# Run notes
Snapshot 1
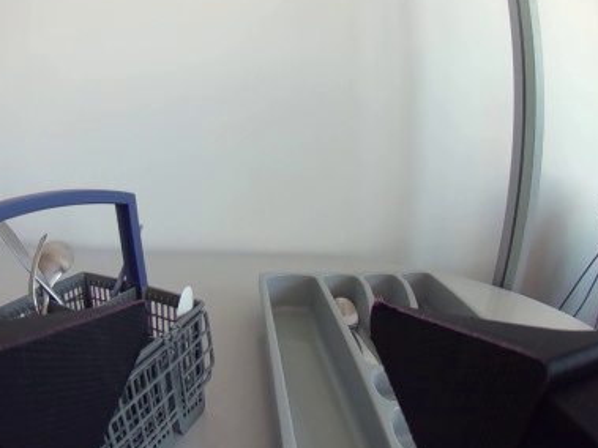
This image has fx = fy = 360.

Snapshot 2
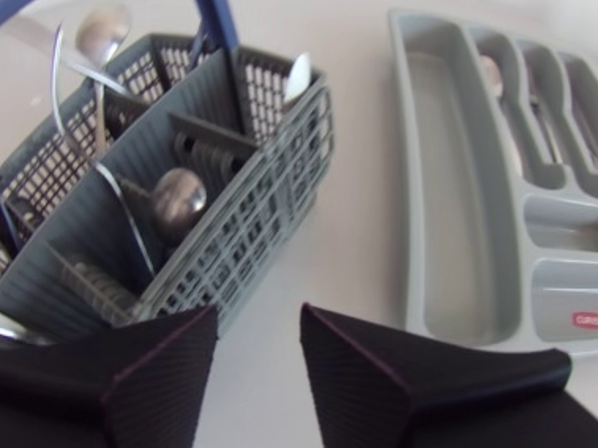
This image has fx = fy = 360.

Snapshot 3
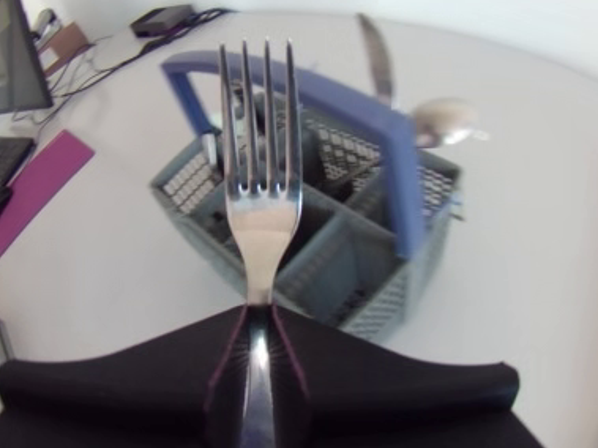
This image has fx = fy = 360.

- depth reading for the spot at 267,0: 31.0 inches
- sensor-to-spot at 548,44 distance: 17.7 inches
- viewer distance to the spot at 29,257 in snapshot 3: 18.8 inches
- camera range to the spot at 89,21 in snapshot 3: 59.3 inches
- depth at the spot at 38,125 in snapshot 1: 26.6 inches
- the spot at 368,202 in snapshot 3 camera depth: 10.2 inches
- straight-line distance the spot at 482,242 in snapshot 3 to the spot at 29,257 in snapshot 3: 25.6 inches
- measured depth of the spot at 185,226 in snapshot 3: 10.9 inches
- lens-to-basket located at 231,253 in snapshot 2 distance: 6.9 inches
